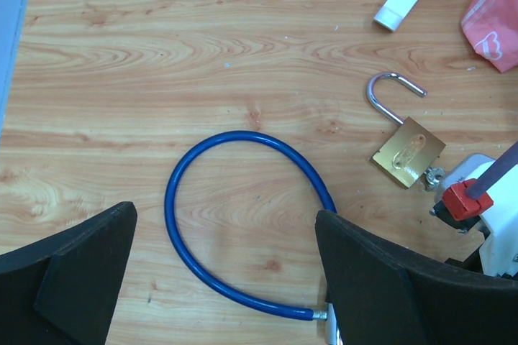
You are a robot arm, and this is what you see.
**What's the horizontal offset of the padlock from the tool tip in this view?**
Close to 7.4 inches right.

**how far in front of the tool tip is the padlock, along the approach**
It's 5.9 inches.

